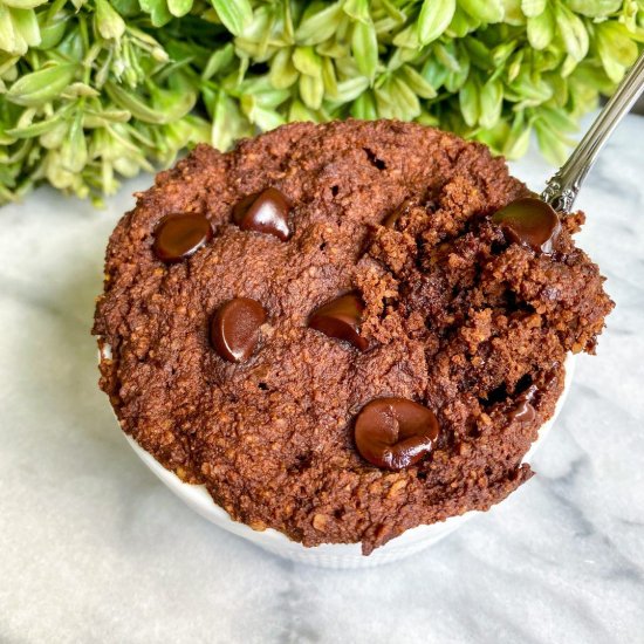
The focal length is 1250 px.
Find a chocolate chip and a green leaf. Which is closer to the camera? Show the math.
Chocolate chip: pixel (395, 432), depth: about 21.6 cm
Green leaf: pixel (156, 105), depth: about 29.5 cm
Compare the depths: 21.6 < 29.5
Answer: chocolate chip
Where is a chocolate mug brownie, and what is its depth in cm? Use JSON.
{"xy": [343, 328], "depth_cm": 22.3}
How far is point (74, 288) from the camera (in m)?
0.300
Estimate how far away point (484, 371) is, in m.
0.221
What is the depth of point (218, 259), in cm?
23.4
